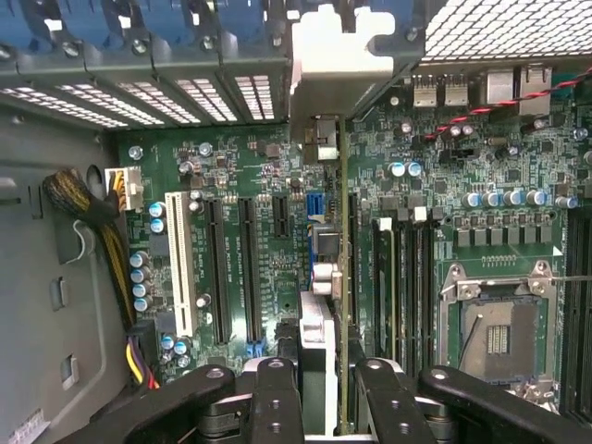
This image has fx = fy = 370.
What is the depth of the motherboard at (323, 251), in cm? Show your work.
Physical span ≈ 27.3 cm
Endpoints: (131, 250), (565, 253)
Span in pixels = √((565 − 131)² + (253 − 250)²) = 434 px
Depth = focal length × physical span / span in pixels = 370 × 27.3 / 434 = 23.3 cm
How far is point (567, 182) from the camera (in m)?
0.223
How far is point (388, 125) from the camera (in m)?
0.218
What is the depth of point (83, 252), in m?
0.177
